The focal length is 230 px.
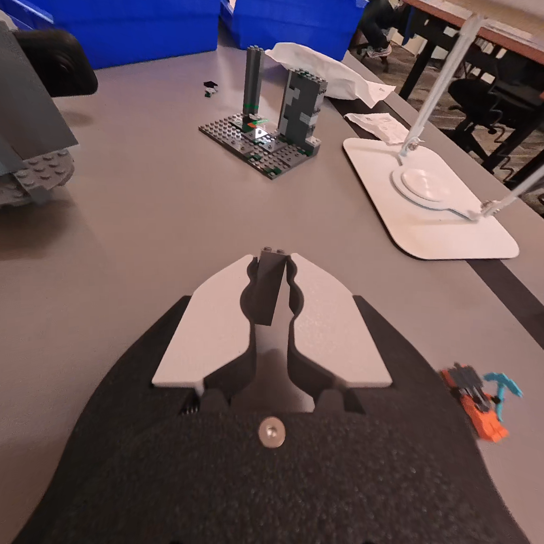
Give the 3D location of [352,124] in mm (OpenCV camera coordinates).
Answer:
(136, -247, 383)

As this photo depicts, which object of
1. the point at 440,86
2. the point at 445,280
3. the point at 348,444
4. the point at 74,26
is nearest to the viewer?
the point at 348,444

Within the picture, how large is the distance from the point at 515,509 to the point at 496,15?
1.200 ft

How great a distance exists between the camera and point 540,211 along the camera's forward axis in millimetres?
1736

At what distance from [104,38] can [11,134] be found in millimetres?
330

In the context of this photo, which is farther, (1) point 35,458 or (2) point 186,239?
(2) point 186,239

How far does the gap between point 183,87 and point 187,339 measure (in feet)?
1.416

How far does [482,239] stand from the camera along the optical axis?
10.40 inches

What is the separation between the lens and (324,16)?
48.4 cm

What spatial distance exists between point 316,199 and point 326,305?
7.82 inches

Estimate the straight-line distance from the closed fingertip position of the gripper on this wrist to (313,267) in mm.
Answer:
37

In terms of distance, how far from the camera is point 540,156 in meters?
1.259

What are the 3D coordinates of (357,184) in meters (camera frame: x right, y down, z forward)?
(0.108, -0.110, 0.289)

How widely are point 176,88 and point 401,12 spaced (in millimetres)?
3883

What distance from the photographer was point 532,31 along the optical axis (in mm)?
180

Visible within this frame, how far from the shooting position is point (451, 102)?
2.942m

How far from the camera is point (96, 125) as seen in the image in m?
0.265

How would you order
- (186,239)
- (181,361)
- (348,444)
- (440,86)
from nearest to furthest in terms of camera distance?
(348,444), (181,361), (186,239), (440,86)

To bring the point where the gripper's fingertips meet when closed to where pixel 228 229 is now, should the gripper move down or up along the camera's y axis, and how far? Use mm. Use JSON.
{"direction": "up", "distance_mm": 31}

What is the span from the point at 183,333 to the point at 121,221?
17.0 centimetres

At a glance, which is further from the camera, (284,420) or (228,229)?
(228,229)

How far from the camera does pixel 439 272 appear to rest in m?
0.228

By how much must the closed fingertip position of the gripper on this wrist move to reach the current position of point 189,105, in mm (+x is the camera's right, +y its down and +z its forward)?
(-118, -230, 183)

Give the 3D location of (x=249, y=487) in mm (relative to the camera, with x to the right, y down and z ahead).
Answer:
(-4, 40, 42)

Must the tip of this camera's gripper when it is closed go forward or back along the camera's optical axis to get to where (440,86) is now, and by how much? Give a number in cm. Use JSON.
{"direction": "forward", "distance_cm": 12.5}

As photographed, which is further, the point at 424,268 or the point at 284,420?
the point at 424,268

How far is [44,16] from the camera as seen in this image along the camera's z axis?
0.285 metres
